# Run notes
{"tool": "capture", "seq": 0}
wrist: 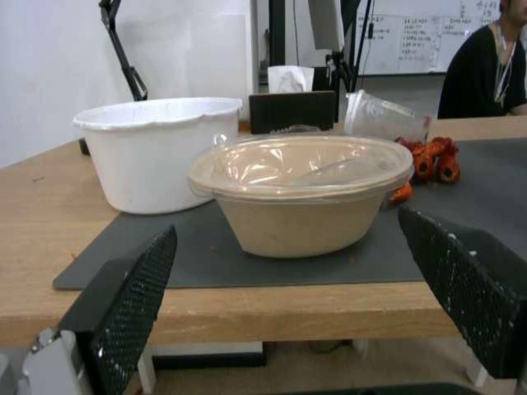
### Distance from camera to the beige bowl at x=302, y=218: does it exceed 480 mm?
no

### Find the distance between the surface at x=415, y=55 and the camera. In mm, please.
about 2397 mm

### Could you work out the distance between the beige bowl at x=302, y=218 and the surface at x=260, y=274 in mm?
about 55 mm

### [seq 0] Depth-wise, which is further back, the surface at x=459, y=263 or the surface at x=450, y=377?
the surface at x=450, y=377

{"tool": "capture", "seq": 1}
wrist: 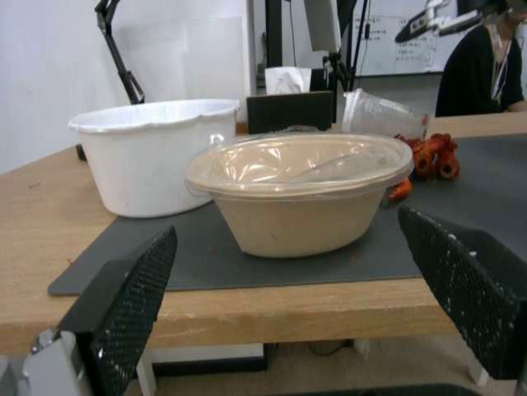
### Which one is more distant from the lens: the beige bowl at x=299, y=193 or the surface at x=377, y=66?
the surface at x=377, y=66

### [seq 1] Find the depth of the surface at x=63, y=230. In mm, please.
about 323 mm

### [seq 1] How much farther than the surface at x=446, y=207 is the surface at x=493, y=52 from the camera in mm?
about 1259 mm

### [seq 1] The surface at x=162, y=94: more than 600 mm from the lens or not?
yes

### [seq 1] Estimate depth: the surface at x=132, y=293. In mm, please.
about 81 mm

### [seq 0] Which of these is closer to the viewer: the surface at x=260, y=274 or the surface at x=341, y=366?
the surface at x=260, y=274

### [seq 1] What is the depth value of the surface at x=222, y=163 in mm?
about 275 mm

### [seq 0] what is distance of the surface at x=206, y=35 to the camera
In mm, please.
about 718 mm

